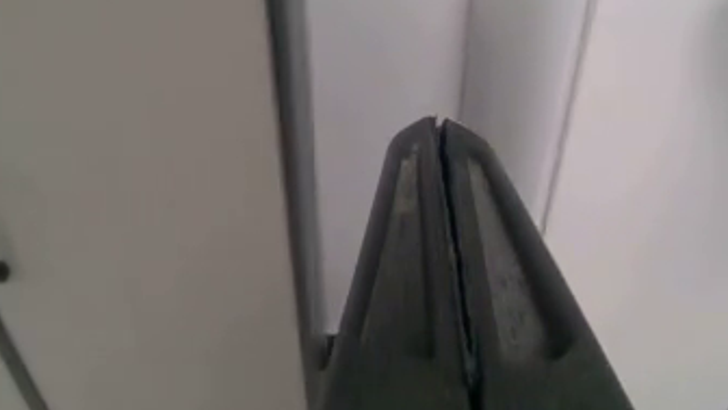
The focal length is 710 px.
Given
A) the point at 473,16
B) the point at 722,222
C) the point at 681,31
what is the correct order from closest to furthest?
the point at 681,31
the point at 722,222
the point at 473,16

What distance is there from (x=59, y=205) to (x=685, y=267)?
1.419 ft

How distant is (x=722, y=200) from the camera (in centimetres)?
46.8

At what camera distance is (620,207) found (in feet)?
1.525

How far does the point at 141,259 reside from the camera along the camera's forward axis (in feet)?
1.579

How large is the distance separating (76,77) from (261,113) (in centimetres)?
10.1

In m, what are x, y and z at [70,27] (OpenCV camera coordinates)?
(-0.151, -0.092, 0.365)

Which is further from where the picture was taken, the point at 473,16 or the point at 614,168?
the point at 473,16

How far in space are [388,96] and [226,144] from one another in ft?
1.002

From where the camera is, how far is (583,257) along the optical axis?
0.497 meters

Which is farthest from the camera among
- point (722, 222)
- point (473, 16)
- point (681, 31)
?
point (473, 16)

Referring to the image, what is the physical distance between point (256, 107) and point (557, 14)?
180mm

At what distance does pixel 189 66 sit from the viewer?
0.385 m

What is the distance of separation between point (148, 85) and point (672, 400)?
1.726 feet

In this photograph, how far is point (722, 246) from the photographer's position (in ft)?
1.637

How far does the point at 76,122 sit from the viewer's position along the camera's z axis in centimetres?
40.6

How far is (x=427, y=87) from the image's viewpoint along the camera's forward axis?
69.7 centimetres

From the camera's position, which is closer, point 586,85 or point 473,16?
point 586,85

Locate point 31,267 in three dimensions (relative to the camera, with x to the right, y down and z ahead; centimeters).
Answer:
(-22.2, 4.2, 48.2)

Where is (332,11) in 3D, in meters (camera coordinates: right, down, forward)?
(-0.028, -0.176, 0.641)

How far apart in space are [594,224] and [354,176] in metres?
0.342

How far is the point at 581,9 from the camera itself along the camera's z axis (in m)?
0.370

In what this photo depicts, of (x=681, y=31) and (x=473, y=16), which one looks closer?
(x=681, y=31)
